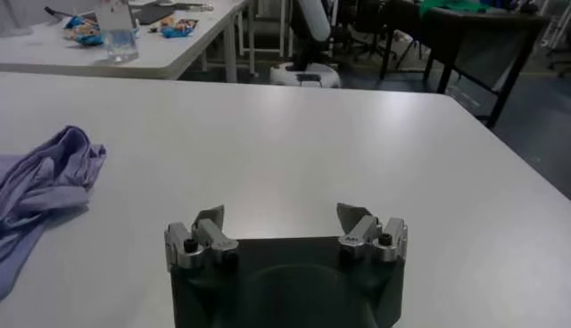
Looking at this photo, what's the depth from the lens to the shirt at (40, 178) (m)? Its depth is about 0.318 metres.
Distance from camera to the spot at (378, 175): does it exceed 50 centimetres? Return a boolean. False
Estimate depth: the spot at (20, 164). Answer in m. It's 0.324 metres away.
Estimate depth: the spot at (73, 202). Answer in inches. That's 11.6 inches.
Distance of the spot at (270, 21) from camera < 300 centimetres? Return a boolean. False
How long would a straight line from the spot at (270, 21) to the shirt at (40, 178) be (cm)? Just about 462.5 centimetres.
